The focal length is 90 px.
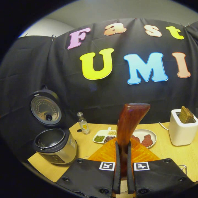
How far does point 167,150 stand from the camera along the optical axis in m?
0.26

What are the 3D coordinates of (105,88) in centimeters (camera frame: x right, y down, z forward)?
(5.9, -10.5, 79.2)

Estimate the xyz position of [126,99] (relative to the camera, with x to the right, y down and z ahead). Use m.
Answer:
(0.244, 0.007, 0.758)

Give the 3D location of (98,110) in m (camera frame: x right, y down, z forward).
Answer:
(-0.003, 0.127, 0.853)

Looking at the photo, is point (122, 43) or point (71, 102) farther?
point (71, 102)

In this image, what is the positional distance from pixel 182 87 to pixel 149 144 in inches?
27.49

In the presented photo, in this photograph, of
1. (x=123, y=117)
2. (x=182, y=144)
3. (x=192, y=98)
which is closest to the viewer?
(x=123, y=117)

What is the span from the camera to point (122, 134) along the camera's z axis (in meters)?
0.10

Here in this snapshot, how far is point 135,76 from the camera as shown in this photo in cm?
69.4

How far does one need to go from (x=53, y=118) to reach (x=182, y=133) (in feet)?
2.22

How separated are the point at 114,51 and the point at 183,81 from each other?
75.4cm

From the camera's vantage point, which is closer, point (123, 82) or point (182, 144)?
point (182, 144)

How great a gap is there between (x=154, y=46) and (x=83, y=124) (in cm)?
100.8

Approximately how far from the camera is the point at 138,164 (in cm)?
5.6

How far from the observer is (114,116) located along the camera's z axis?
82.4 centimetres

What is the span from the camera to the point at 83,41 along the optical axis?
0.81 m

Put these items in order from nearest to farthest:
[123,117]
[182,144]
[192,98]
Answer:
[123,117], [182,144], [192,98]

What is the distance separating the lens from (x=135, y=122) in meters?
0.09

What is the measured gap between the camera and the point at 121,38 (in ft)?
2.23

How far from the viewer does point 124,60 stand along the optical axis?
0.70 meters

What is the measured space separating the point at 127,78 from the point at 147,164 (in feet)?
2.47

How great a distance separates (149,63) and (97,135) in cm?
80.3

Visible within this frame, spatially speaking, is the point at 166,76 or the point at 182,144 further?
the point at 166,76
